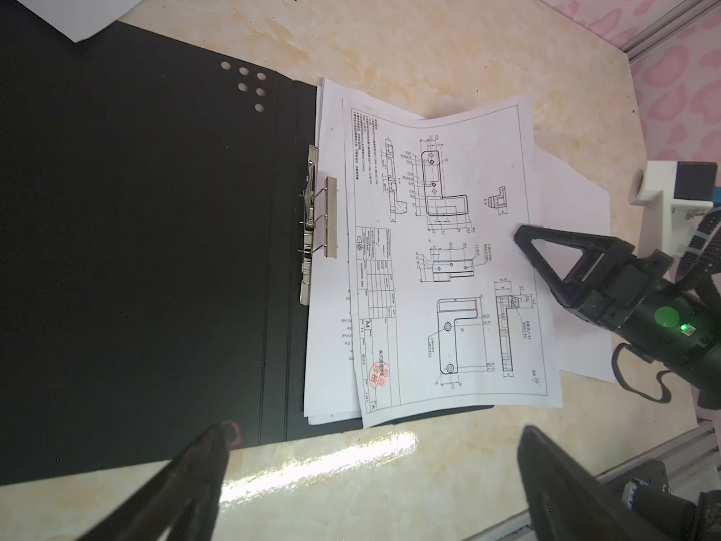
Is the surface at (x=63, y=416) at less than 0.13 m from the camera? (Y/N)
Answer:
N
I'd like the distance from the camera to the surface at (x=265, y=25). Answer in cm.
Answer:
roughly 30.0 cm
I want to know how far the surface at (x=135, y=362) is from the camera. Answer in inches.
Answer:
roughly 8.6 in
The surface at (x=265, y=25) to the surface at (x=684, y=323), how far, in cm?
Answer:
roughly 43.8 cm
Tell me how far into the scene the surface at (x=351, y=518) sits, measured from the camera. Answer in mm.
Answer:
roughly 258 mm
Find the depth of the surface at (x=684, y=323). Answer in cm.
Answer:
roughly 22.4 cm
